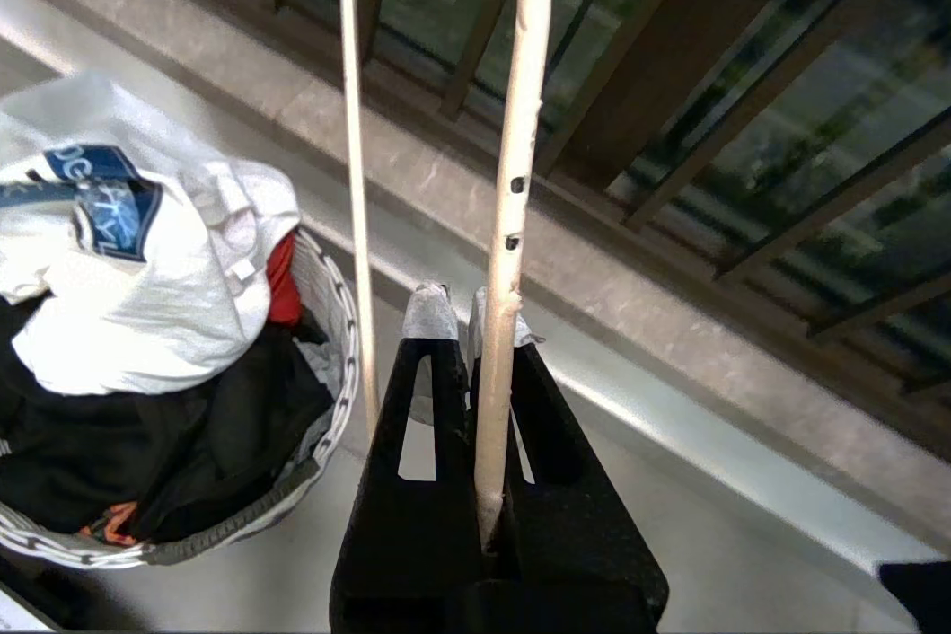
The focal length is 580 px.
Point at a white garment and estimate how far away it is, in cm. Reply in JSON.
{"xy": [144, 232], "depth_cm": 38.1}
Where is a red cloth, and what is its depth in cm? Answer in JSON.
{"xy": [284, 290], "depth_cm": 57.4}
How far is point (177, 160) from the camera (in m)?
0.47
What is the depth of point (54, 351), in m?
0.45
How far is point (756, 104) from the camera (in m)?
0.49
